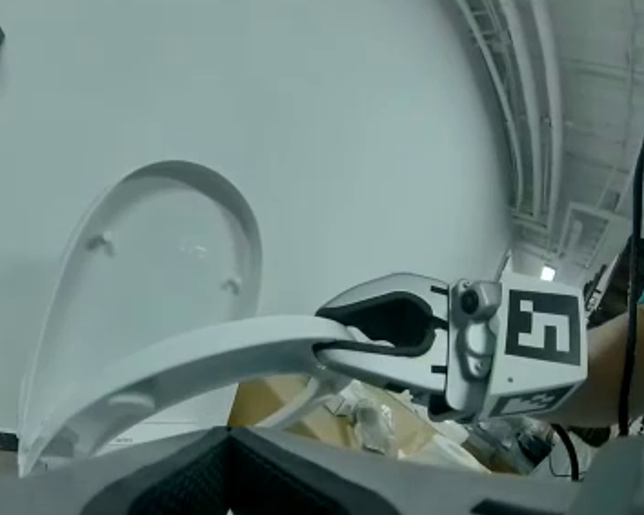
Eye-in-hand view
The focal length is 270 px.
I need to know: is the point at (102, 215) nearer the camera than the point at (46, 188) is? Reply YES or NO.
YES
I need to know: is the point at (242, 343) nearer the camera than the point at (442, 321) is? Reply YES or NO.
YES
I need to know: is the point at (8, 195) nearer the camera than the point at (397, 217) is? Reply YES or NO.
YES
